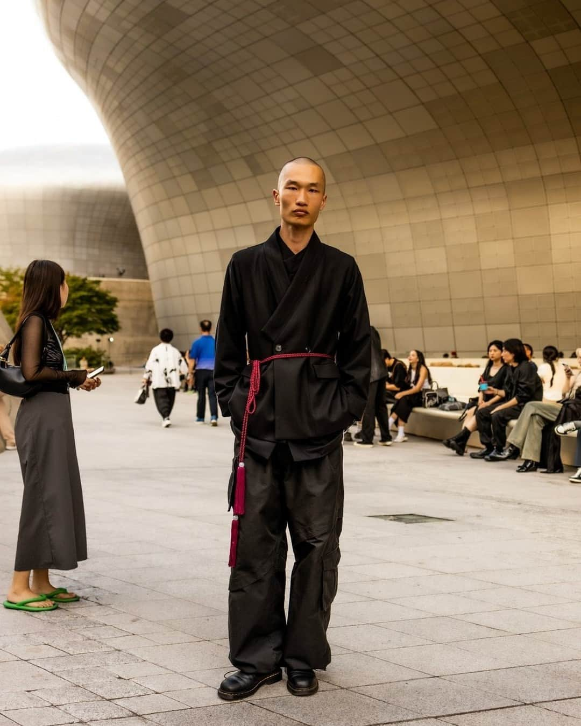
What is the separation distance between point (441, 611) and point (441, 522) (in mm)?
3074

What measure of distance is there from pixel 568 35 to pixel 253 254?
914 inches

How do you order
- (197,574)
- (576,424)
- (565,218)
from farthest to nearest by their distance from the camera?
(565,218), (576,424), (197,574)

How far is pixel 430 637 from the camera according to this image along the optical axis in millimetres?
4617

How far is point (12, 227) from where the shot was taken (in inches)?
2889

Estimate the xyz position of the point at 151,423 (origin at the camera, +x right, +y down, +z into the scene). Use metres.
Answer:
(-2.73, 1.19, 18.38)

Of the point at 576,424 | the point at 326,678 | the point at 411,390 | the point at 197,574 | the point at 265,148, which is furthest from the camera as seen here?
the point at 265,148

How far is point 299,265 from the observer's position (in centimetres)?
409

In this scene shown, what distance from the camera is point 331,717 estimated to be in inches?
138

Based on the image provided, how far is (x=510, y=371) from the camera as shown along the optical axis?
13.6 meters

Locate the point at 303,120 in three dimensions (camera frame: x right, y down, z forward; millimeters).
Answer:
(452, -8332, 32125)

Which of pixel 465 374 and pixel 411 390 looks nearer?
pixel 411 390

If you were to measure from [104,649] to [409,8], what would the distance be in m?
24.6

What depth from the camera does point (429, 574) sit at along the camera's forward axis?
6098 mm

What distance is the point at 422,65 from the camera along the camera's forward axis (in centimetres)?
2764

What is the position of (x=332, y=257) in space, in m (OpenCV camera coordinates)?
(0.19, -0.47, 4.13)

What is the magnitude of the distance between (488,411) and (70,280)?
164 ft

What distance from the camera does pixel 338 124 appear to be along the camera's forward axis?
31.4 m

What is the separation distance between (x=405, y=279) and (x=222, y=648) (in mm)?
29043

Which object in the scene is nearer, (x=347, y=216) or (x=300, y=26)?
(x=300, y=26)

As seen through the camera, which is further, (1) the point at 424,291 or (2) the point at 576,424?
(1) the point at 424,291

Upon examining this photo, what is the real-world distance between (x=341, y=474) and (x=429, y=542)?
339cm

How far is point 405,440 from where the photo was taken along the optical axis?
16.3 meters
